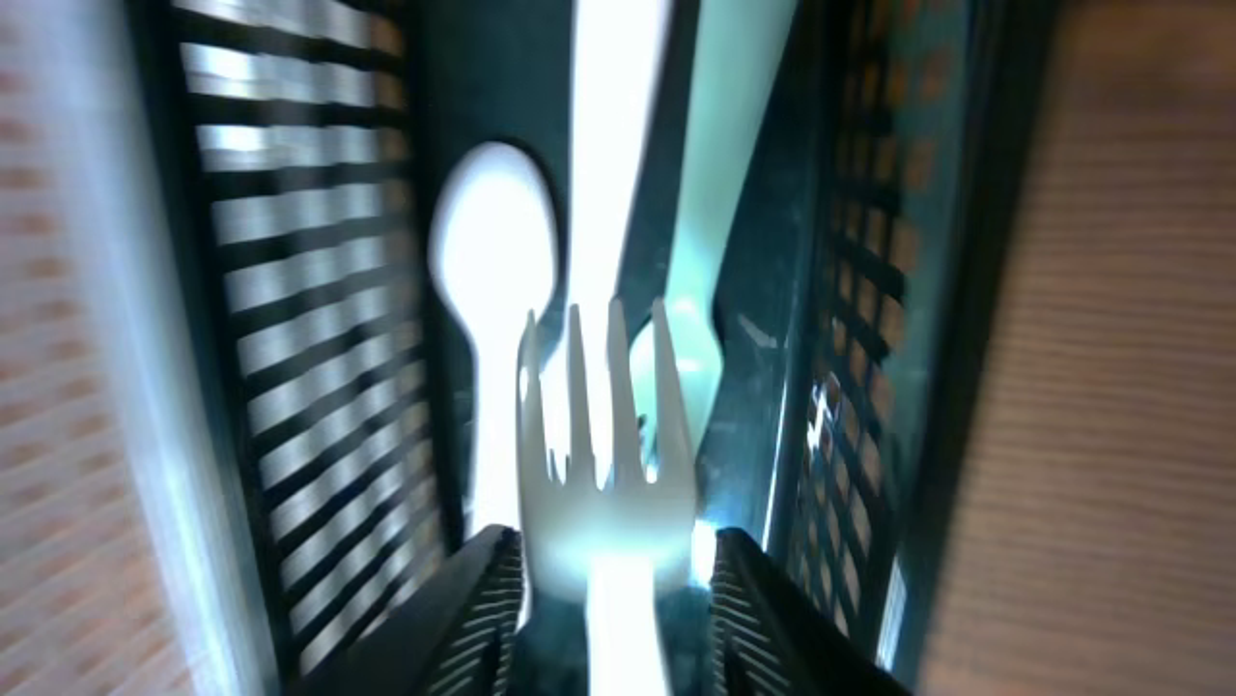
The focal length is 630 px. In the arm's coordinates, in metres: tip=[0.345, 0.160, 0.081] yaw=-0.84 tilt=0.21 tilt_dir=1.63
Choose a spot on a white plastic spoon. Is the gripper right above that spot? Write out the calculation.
White plastic spoon: at (491, 234)
Going straight down, the gripper lands at: (664, 382)
Error right in the image ≈ -0.047 m
Error up in the image ≈ 0.041 m
Image right, in the arm's axes = (cos(yaw), sin(yaw)) = (cos(-0.84), sin(-0.84)) = (0.667, -0.745)
Image up, in the arm's axes = (-sin(yaw), cos(yaw)) = (0.745, 0.667)
Move = error right × image right + error up × image up = -0.047 × (0.667, -0.745) + 0.041 × (0.745, 0.667) = (-0.001, 0.062) m
New position = tip + move = (0.345, 0.160) + (-0.001, 0.062) = (0.344, 0.222) m
Length of the move = √((-0.001)² + 0.062²) = 0.062 m
Lined up (within 0.02 m)? 0.062 ≥ 0.02, so no
